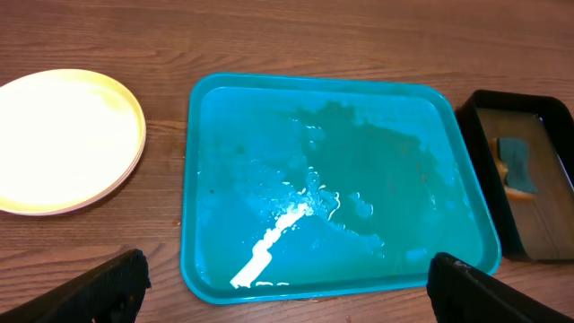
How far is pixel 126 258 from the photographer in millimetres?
84

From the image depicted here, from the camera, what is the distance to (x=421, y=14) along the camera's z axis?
594 mm

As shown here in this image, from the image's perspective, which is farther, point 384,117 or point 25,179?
point 384,117

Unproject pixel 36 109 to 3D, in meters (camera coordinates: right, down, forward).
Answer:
(-0.308, -0.064, 0.352)

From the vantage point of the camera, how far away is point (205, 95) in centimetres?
41.1

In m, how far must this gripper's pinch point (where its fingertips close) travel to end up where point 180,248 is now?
0.255

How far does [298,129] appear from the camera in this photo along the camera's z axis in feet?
1.374

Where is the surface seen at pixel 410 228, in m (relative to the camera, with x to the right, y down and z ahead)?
(0.164, 0.089, 0.390)

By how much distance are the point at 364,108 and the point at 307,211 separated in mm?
196

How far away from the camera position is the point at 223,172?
14.64 inches

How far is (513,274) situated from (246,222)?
0.372 meters

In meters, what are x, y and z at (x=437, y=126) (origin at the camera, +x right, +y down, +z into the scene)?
(0.244, -0.059, 0.474)

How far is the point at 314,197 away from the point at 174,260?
0.182 metres

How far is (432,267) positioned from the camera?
0.310ft

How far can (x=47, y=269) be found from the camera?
0.970 feet

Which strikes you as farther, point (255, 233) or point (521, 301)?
point (255, 233)

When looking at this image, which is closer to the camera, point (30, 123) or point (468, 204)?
point (30, 123)

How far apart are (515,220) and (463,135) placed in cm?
14.9

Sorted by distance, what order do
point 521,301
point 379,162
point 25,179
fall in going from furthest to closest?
point 379,162, point 25,179, point 521,301

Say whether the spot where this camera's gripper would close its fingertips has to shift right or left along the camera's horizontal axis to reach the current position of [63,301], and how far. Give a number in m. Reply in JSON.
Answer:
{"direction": "left", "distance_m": 0.047}

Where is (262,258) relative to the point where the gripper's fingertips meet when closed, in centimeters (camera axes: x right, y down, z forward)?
(-2.9, 7.9, 24.4)

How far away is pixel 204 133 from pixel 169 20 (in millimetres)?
217

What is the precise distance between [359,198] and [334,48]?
27.1 centimetres

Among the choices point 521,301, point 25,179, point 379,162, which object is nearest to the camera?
point 521,301

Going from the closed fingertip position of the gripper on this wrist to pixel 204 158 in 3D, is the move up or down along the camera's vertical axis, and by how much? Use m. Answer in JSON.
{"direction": "up", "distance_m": 0.039}

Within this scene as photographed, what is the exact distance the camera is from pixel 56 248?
305 millimetres

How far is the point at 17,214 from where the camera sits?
0.311 metres
